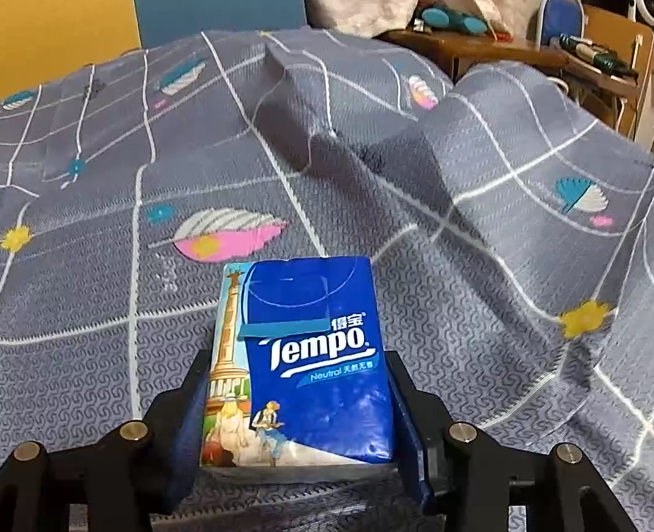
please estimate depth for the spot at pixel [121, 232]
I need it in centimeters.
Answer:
Roughly 21.1 cm from the viewpoint.
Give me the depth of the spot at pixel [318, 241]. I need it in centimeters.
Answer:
Maybe 20.9 cm.
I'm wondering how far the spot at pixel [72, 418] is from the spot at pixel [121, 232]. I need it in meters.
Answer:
Roughly 0.126 m in a straight line.
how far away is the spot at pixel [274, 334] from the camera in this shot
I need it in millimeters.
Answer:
The camera is 107 mm from the spot at pixel [274, 334].
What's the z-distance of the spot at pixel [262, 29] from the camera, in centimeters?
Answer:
Depth: 69.5 cm.
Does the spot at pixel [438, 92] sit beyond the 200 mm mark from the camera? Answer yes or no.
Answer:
Yes
